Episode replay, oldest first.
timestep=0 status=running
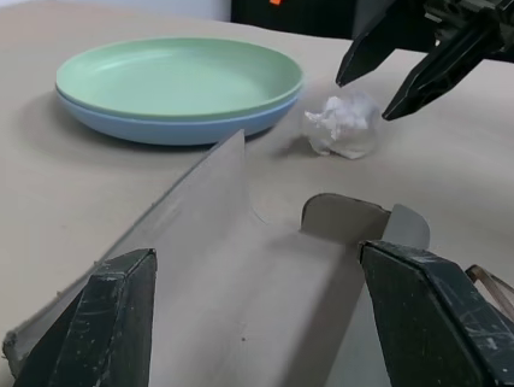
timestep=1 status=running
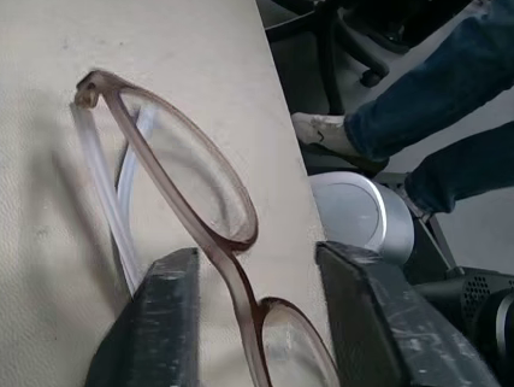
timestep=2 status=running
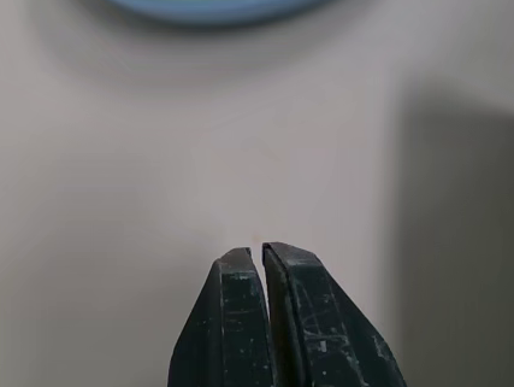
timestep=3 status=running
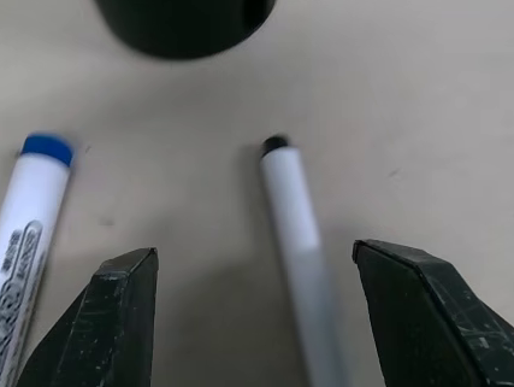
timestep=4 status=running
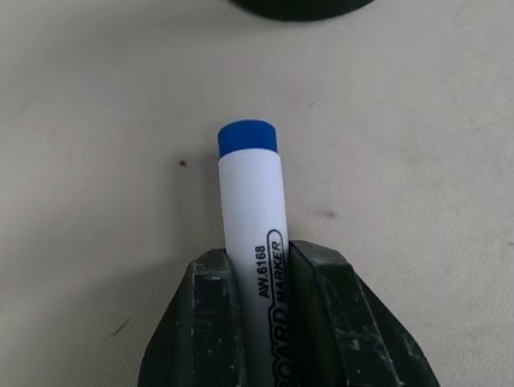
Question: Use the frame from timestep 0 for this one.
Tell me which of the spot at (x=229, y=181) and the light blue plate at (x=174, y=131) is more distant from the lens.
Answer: light blue plate at (x=174, y=131)

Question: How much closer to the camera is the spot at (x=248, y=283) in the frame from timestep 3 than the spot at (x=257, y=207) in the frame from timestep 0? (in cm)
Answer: 12.7

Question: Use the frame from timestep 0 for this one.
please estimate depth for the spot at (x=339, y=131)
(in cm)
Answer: 30.7

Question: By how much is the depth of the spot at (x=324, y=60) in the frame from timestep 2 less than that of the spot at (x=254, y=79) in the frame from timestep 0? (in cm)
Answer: 22.8

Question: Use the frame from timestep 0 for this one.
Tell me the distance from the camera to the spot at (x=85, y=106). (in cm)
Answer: 30.7

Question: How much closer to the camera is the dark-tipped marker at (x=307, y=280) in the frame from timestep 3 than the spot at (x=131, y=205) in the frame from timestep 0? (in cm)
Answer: 12.7

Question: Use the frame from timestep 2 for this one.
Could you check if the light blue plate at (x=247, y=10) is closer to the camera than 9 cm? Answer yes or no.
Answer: no

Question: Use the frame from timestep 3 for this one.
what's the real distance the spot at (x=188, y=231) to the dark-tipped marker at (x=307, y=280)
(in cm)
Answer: 3.5

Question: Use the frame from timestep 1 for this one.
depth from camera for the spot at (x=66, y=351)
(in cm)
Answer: 10.9

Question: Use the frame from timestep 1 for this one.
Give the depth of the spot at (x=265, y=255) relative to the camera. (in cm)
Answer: 15.1

